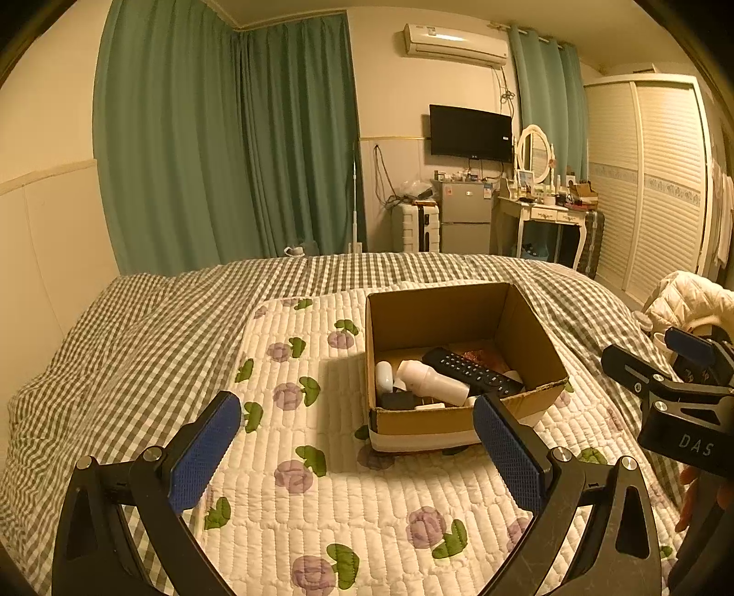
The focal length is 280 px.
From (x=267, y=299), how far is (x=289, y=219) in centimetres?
189.4

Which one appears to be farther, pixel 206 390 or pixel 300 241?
pixel 300 241

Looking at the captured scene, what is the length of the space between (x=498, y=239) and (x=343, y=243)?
52.32 inches

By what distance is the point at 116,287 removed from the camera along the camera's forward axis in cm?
65.9

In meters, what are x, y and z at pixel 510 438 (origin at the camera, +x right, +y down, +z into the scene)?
(0.049, 0.039, 0.073)

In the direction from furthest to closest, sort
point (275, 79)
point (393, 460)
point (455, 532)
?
point (275, 79), point (393, 460), point (455, 532)

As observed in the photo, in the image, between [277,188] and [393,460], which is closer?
[393,460]

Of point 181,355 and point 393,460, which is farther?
point 181,355

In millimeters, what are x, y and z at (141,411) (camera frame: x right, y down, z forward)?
(-260, 119, 254)

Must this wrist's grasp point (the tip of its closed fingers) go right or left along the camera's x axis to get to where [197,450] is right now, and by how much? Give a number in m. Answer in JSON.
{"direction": "left", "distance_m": 0.048}

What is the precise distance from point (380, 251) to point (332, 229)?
1.468 ft

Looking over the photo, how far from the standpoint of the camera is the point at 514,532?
18.7 cm

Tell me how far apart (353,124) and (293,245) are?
3.789 ft

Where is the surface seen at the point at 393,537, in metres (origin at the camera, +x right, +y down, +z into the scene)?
(0.037, 0.217, 0.208)

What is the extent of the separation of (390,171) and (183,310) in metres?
2.02

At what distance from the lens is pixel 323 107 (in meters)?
1.82

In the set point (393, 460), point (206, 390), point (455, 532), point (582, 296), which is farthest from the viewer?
point (582, 296)

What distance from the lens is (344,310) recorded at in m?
0.52

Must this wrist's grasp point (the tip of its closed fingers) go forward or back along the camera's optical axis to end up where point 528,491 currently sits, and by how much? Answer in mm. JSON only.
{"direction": "back", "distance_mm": 74}

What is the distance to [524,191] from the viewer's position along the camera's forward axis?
1.83 m

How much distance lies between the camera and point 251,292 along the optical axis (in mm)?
555

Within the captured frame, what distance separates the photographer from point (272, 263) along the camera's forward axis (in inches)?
27.69

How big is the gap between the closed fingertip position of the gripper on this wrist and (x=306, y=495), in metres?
0.20

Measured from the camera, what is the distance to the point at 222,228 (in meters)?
1.60

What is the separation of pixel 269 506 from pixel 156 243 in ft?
4.06

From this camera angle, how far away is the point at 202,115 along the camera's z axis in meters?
1.20

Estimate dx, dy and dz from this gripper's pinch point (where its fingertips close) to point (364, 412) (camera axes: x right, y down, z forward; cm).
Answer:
(1.1, 9.2, 21.8)
